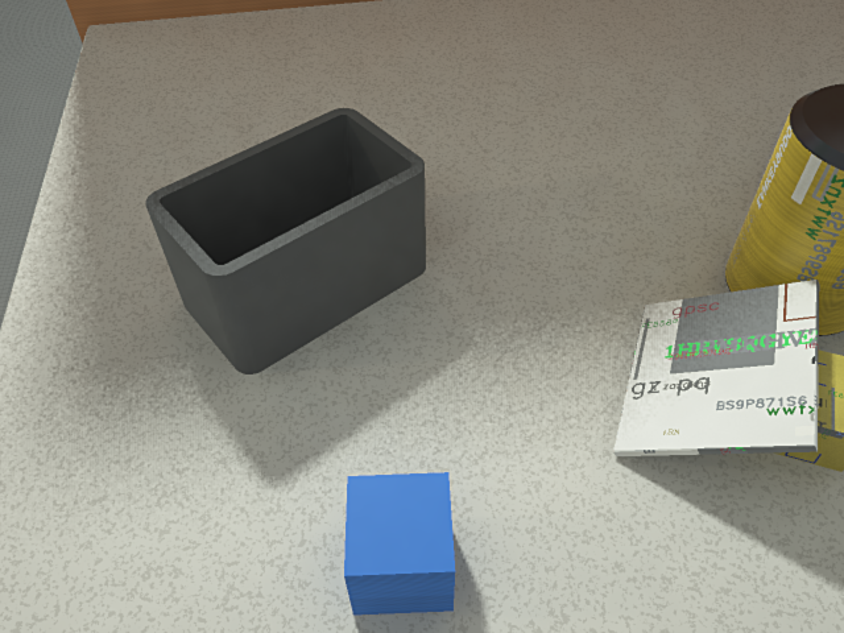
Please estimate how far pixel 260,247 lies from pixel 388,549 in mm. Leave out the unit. 147
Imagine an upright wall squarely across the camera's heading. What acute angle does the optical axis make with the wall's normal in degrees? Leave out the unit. 49
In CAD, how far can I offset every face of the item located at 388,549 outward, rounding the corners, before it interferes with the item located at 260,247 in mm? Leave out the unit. 99
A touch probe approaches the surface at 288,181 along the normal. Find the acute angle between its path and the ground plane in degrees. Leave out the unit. 0
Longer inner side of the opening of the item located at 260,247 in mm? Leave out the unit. 113
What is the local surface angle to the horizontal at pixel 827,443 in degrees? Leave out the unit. 90
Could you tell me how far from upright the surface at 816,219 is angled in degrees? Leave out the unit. 0
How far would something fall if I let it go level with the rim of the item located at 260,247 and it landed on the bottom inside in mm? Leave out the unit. 67
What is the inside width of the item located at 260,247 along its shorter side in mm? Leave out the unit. 62
